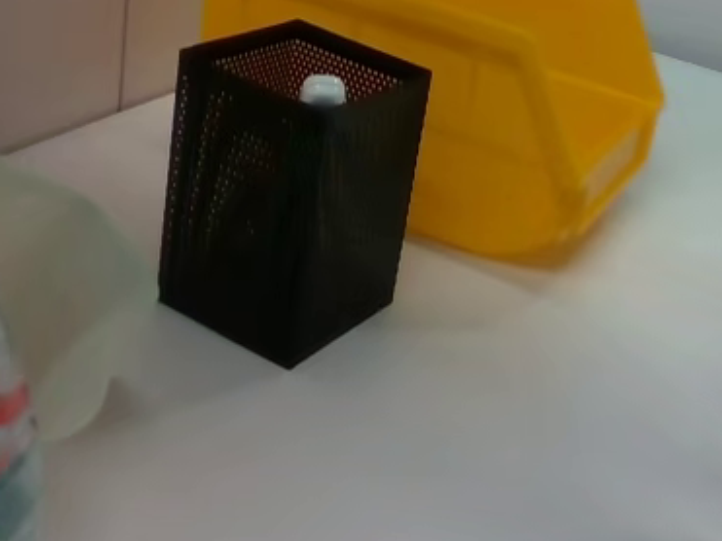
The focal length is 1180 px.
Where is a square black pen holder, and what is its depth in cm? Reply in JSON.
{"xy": [290, 191], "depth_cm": 43.6}
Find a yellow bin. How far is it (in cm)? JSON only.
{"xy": [532, 43], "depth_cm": 51.2}
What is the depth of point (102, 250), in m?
0.42
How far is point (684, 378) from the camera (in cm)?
50.2
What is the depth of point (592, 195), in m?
0.57
